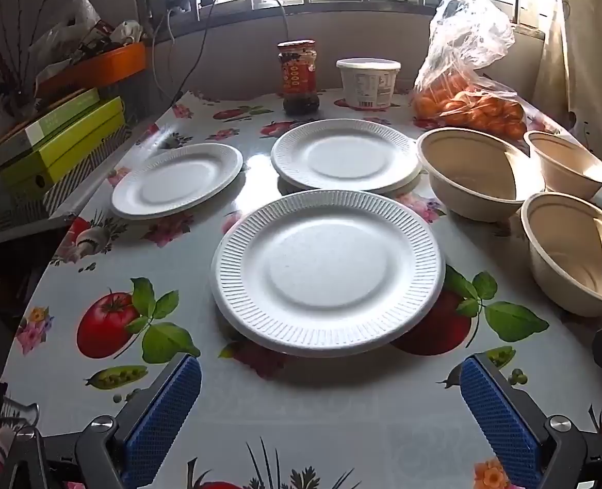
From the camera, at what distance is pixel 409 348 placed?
0.593 ft

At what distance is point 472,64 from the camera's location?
41.5 centimetres

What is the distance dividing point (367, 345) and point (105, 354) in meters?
0.194

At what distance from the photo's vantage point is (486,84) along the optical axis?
1.443 ft

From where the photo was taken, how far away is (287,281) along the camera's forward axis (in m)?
0.234

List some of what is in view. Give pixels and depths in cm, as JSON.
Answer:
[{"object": "table", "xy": [278, 416], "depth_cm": 15.8}, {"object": "jar", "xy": [297, 78], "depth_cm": 49.6}, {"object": "white tub", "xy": [369, 83], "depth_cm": 50.1}]

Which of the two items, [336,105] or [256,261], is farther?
[336,105]

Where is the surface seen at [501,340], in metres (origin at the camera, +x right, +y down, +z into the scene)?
(0.132, 0.062, 0.172)

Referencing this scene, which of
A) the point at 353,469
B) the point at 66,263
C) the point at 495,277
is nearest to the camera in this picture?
the point at 353,469

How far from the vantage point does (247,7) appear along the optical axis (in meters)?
0.616

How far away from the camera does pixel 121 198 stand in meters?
0.348

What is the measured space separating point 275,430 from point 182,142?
494 mm

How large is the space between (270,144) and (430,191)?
24.0 cm

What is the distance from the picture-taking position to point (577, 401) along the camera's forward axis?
0.124 m

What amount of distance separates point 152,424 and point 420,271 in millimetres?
197

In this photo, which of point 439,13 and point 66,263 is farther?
point 439,13

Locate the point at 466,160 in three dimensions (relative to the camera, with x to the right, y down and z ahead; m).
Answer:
(0.177, -0.094, 0.303)

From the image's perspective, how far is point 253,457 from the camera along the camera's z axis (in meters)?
0.140
